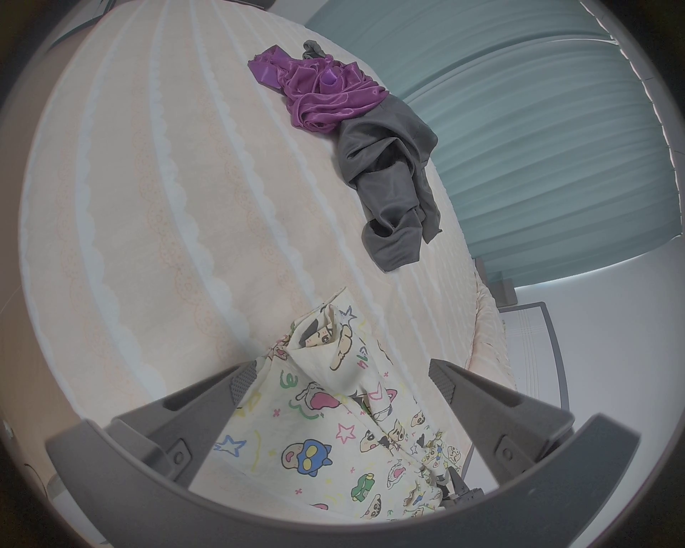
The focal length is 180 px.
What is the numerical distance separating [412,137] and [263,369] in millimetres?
409

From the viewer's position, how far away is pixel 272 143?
0.623ft

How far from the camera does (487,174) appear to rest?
3.291 ft

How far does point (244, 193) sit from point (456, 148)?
152.1cm

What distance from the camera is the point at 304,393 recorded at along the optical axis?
0.14 m

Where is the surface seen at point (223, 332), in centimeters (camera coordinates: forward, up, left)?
(12.2, -4.4, 8.8)

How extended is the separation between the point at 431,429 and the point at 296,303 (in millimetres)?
407

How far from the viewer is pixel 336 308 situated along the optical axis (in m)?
0.19

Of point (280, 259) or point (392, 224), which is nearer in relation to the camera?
point (280, 259)

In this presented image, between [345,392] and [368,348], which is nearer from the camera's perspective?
[345,392]

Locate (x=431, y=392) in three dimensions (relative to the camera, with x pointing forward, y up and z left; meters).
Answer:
(0.316, -0.243, -0.185)

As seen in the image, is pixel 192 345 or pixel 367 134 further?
pixel 367 134

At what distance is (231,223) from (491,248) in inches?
68.86

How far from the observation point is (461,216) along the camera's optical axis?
1263 mm

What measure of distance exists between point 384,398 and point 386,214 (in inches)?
9.68

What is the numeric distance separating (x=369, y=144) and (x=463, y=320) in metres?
0.64

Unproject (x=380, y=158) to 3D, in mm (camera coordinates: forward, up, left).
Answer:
(258, 181, -62)

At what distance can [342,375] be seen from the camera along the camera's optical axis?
0.500 ft

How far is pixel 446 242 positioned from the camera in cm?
62.5

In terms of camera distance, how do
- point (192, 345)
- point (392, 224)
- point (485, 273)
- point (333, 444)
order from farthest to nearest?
point (485, 273) → point (392, 224) → point (333, 444) → point (192, 345)

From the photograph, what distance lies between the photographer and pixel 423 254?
42.0cm

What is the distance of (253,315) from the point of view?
0.14 m

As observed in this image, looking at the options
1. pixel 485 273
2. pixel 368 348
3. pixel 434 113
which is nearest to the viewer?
pixel 368 348
